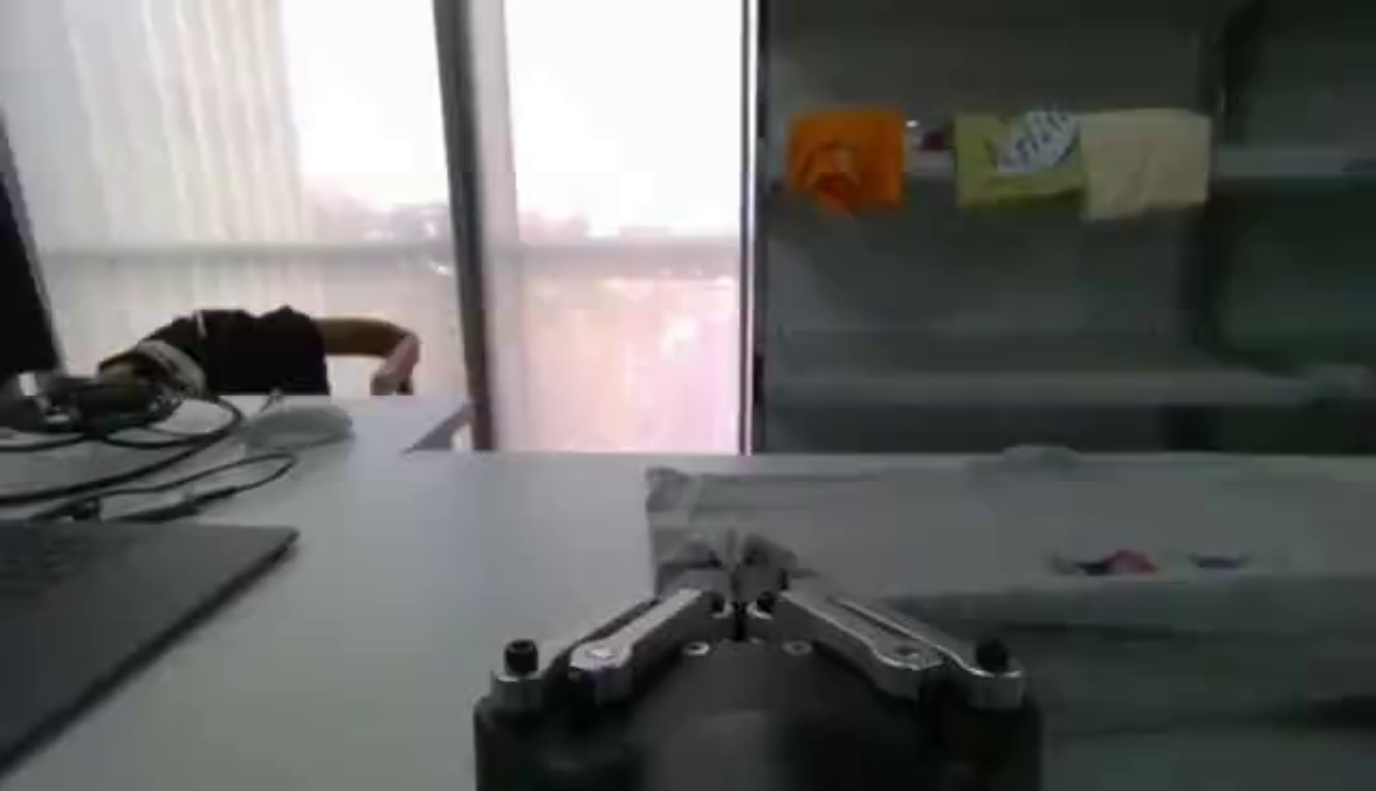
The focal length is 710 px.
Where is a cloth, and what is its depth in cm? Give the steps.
Location: (848, 147)
Opposite edges: (787, 161), (904, 161)
Size in the image = 904 - 787 = 117 px
True size ≈ 17.8 cm
Depth = focal length × true size / size in the image = 710 × 17.8 / 117 = 108.0 cm
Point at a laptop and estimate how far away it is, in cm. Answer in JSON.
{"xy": [108, 583], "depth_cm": 41.7}
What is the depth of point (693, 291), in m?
1.755
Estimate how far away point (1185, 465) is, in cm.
61.1
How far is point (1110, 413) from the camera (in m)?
1.526
